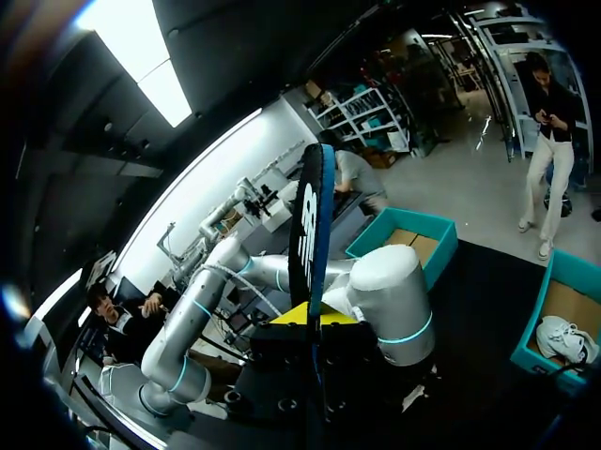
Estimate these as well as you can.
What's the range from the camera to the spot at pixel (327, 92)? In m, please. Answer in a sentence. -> The depth of the spot at pixel (327, 92) is 3.591 m.
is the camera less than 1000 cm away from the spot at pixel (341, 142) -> Yes.
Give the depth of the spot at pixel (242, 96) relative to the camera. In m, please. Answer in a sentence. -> Along the camera's viewing axis, the spot at pixel (242, 96) is 3.769 m out.
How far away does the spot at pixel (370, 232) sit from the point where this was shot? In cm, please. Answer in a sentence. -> The spot at pixel (370, 232) is at a depth of 87.9 cm.
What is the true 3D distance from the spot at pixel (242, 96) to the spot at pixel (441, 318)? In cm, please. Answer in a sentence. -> Measured in 3D, the distance from the spot at pixel (242, 96) to the spot at pixel (441, 318) is 532.5 cm.
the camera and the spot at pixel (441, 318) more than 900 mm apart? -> No.
